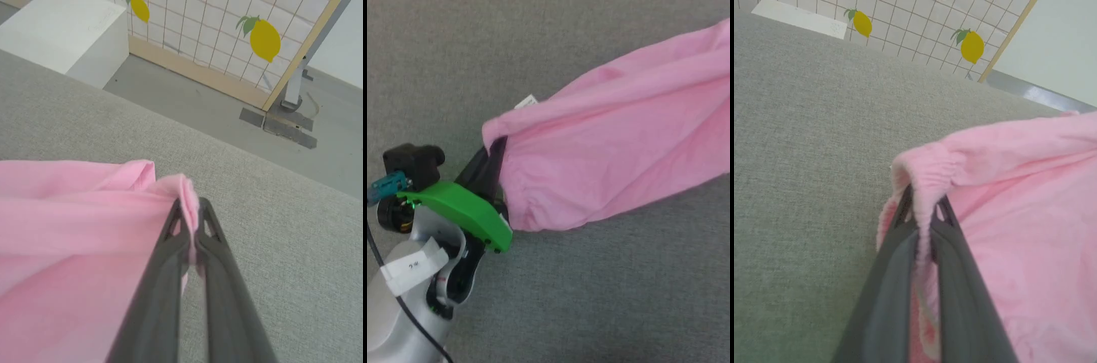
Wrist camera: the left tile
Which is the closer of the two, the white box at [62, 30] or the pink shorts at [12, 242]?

pink shorts

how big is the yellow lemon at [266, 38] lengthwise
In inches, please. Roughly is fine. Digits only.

5

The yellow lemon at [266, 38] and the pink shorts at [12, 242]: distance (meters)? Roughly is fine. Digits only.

0.66

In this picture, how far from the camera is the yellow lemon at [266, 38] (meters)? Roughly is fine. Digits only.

0.60

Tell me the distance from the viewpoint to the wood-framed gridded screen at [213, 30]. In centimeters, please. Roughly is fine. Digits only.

63

